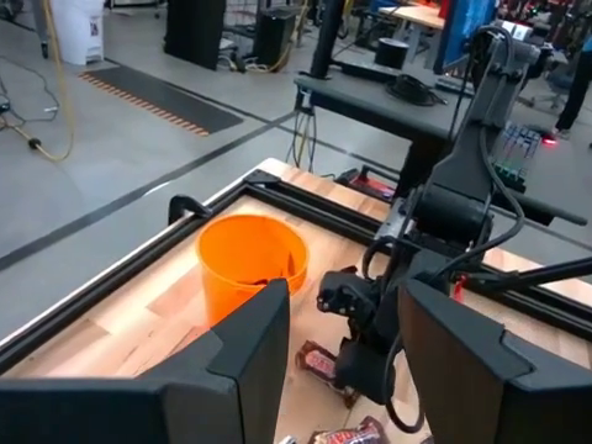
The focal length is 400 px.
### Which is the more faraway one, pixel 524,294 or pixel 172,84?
Probably pixel 172,84.

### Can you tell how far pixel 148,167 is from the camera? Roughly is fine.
About 251 centimetres.

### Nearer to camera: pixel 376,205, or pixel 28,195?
Pixel 376,205 is in front.

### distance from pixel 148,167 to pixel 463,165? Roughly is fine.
My estimate is 239 centimetres.

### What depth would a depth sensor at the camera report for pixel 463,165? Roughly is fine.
Maybe 39 centimetres.

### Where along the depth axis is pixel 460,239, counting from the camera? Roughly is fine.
Its depth is about 38 centimetres.

